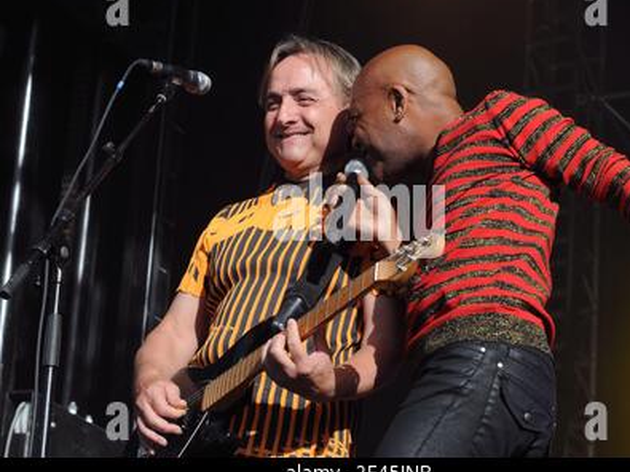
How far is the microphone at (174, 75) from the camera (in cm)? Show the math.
Edges: (139, 65), (212, 83)
Physical size across the line of sight ≈ 22.7 cm
Size in the image = sqrt((212 - 139)^2 + (83 - 65)^2) = 75 px
Focal length ≈ 1280 px
Depth = focal length * physical size / size in the image = 1280 * 22.7 / 75 = 387.4 cm
